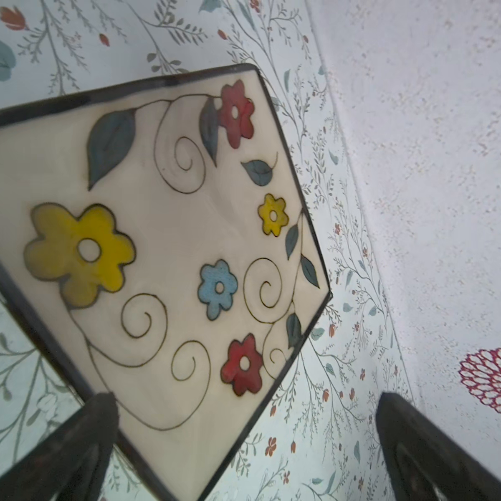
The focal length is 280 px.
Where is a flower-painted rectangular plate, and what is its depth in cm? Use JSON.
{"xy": [119, 201], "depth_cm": 14.8}
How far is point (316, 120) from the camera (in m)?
0.361
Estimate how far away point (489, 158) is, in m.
0.362
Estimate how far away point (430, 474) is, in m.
0.071
